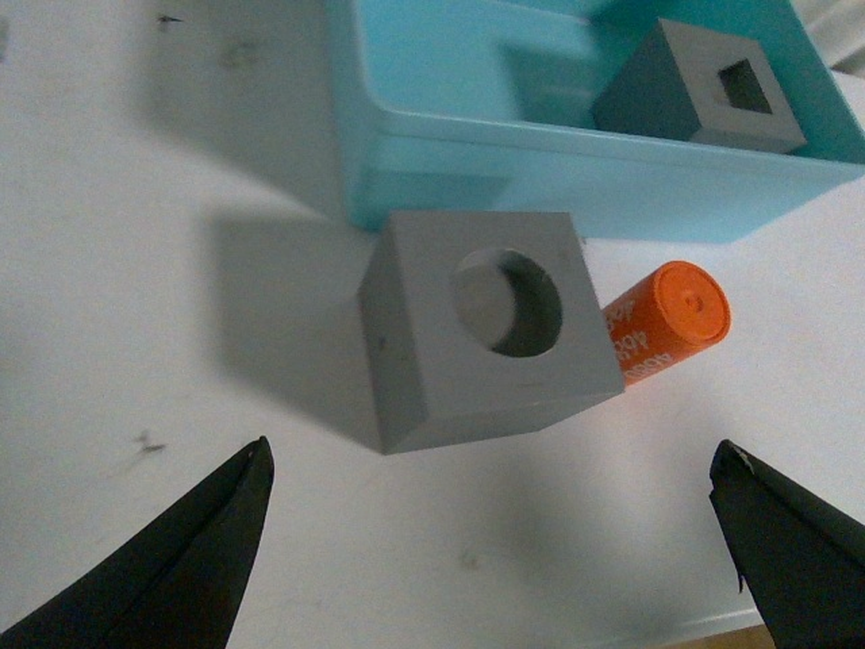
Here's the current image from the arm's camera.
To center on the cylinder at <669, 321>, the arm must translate right.
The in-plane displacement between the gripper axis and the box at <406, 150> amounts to twenty millimetres left and twenty millimetres up.
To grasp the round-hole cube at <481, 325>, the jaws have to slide right.
